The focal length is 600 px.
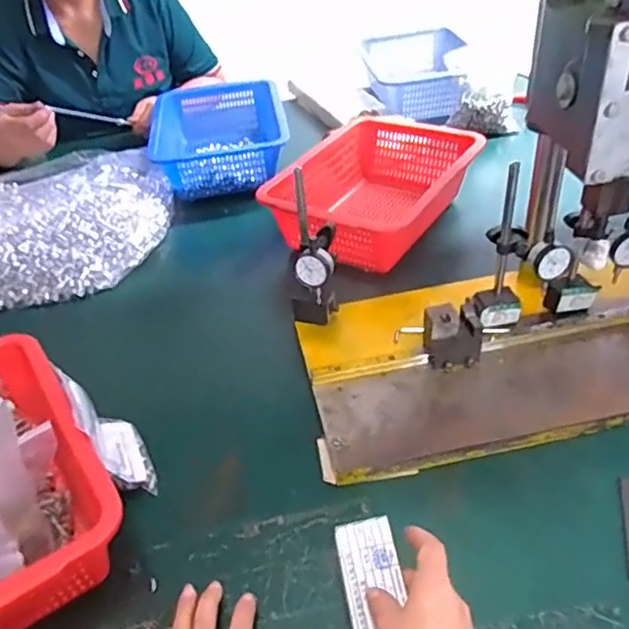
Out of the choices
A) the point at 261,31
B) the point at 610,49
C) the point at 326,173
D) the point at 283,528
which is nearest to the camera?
the point at 610,49

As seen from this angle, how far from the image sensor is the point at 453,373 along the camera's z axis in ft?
2.132

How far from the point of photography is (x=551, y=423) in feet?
1.955

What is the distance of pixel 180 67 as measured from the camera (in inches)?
55.35

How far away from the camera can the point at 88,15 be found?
4.186 feet

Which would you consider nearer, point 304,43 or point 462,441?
point 462,441

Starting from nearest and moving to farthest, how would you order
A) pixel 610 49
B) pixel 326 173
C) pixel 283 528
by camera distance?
1. pixel 610 49
2. pixel 283 528
3. pixel 326 173

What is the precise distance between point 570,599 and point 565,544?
0.157ft

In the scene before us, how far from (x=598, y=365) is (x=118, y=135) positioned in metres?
1.023

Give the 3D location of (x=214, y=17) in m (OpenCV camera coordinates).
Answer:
(-0.232, -0.686, 1.409)

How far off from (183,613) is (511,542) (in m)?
0.278

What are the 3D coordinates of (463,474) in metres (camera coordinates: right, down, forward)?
(0.141, 0.151, 0.571)

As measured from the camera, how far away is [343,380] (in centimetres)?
65.3

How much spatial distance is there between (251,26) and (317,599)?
1312 millimetres

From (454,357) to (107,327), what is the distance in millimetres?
535

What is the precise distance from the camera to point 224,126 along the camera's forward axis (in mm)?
1281

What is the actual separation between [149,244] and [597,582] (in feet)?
2.411

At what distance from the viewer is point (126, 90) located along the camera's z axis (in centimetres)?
135.5

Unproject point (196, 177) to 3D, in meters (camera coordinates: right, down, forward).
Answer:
(-0.204, -0.237, 1.043)

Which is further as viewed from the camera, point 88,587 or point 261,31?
point 261,31

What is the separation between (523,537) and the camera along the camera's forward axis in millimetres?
516

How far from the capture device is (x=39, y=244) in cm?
90.1

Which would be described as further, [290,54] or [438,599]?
[290,54]
